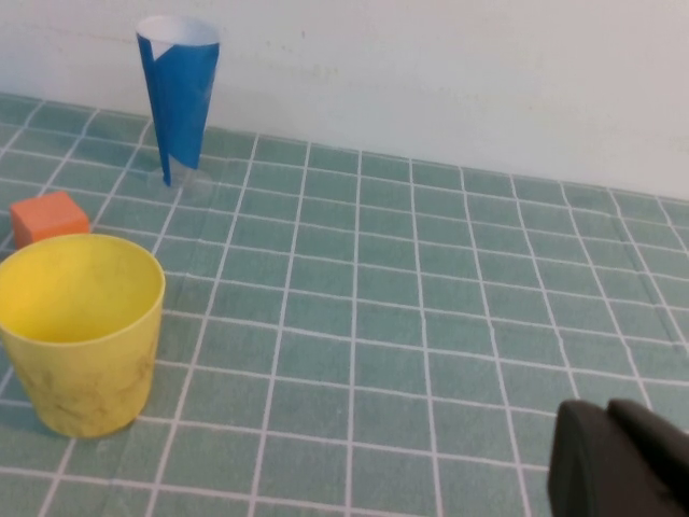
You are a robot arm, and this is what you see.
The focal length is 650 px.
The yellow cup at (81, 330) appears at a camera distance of 317 mm.
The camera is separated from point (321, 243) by 434 mm.
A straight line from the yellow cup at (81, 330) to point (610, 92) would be 412 mm long.
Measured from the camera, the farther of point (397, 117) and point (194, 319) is point (397, 117).
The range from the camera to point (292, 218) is 449 mm.
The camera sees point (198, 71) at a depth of 392 mm.
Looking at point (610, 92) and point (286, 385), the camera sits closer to point (286, 385).
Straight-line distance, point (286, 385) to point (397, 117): 260 mm.
